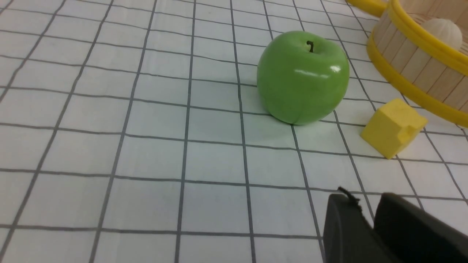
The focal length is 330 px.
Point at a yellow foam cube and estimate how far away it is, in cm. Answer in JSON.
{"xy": [392, 127], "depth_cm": 28.1}
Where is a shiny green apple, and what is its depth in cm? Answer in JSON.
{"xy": [303, 76], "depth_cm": 25.5}
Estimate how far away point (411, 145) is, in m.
0.314
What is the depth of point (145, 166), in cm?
23.3
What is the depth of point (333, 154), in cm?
28.2
